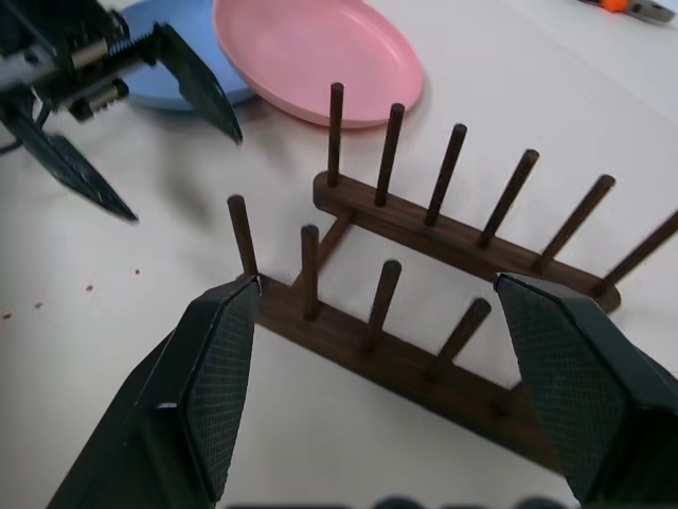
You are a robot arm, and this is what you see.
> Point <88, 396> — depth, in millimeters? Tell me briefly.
In camera coordinates, point <88, 396> has a depth of 215 mm.
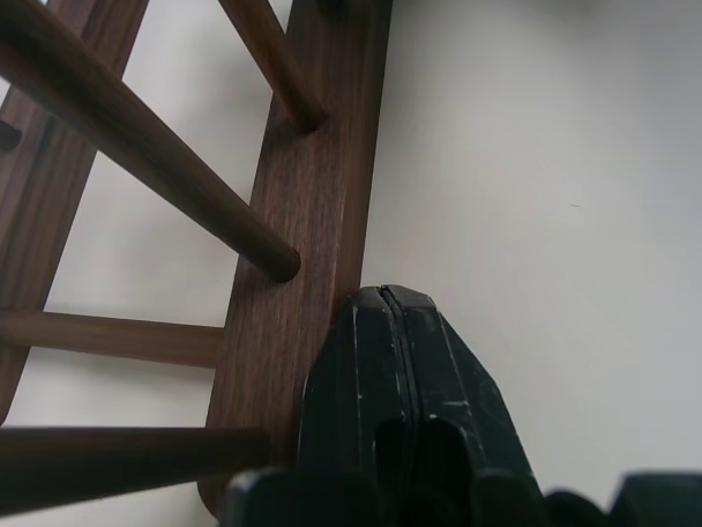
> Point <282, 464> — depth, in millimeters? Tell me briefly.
In camera coordinates, point <282, 464> has a depth of 85 mm.
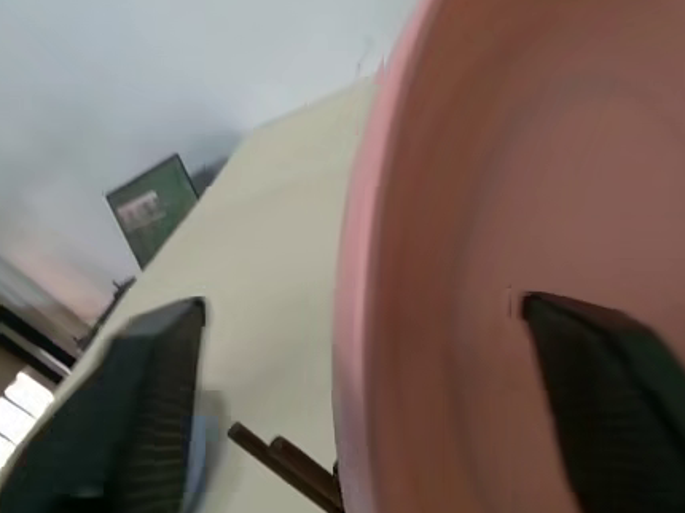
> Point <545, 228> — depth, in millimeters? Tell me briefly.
In camera coordinates, point <545, 228> has a depth of 148 mm.
